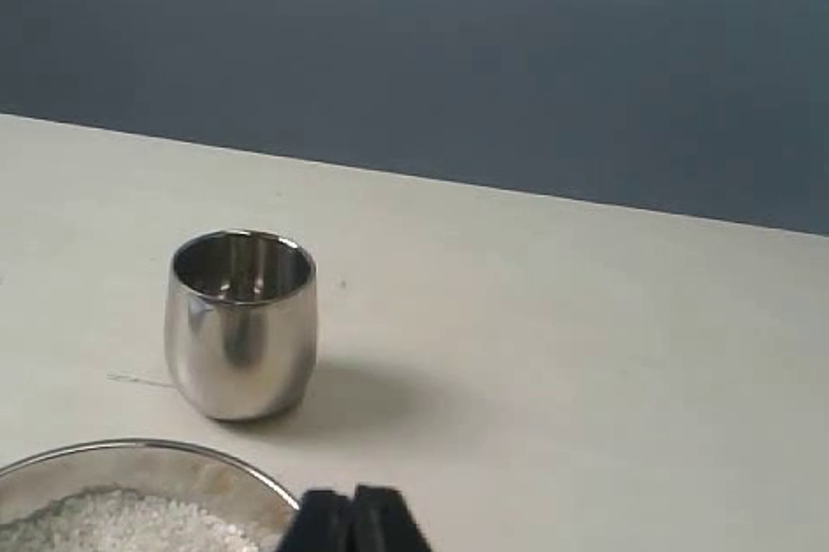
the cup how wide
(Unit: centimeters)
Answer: 6.9
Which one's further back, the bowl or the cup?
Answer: cup
